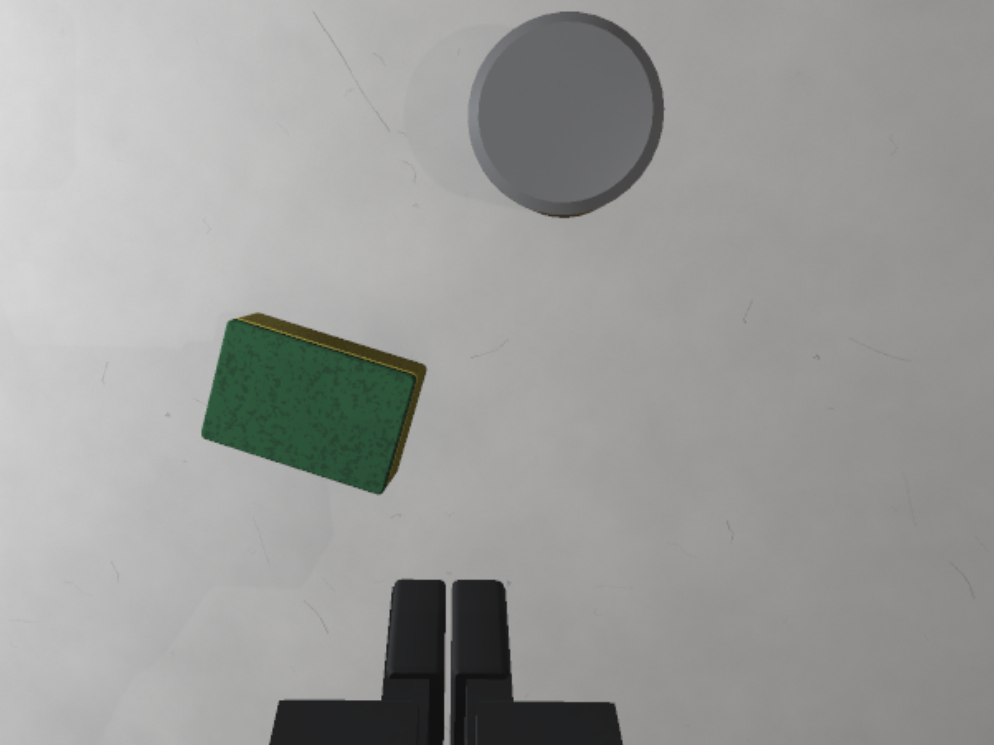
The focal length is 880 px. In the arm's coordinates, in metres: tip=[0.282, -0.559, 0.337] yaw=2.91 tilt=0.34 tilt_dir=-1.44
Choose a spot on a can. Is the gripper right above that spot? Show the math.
Can: pixel (565, 113)
Where the gripper would land: (531, 341)
Offset right in the picture: about 0.013 m
Offset up in the picture: about 0.092 m
Picture right, in the arm's axes = (cos(yaw), sin(yaw)) = (cos(2.91), sin(2.91)) = (-0.973, 0.230)
Picture up, in the arm's axes = (-sin(yaw), cos(yaw)) = (-0.230, -0.973)
Move = offset right * picture right + offset up * picture up = 0.013 * (-0.973, 0.230) + 0.092 * (-0.230, -0.973) = (-0.034, -0.087) m
Goal = tip + move = (0.282, -0.559) + (-0.034, -0.087) = (0.248, -0.646) m
Length of the move = sqrt((-0.034)^2 + (-0.087)^2) = 0.093 m
Lined up (within 0.02 m)? 0.093 >= 0.02, so no
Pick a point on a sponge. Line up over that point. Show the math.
Sponge: pixel (312, 402)
Where the gripper would land: (531, 341)
Offset right in the picture: about -0.099 m
Offset up in the picture: about -0.028 m
Picture right, in the arm's axes = (cos(yaw), sin(yaw)) = (cos(2.91), sin(2.91)) = (-0.973, 0.230)
Picture up, in the arm's axes = (-sin(yaw), cos(yaw)) = (-0.230, -0.973)
Move = offset right * picture right + offset up * picture up = -0.099 * (-0.973, 0.230) + (-0.028) * (-0.230, -0.973) = (0.103, 0.004) m
Goal = tip + move = (0.282, -0.559) + (0.103, 0.004) = (0.385, -0.555) m
Length of the move = sqrt(0.103^2 + 0.004^2) = 0.103 m
Lined up before moving (within 0.02 m)? 0.103 >= 0.02, so no
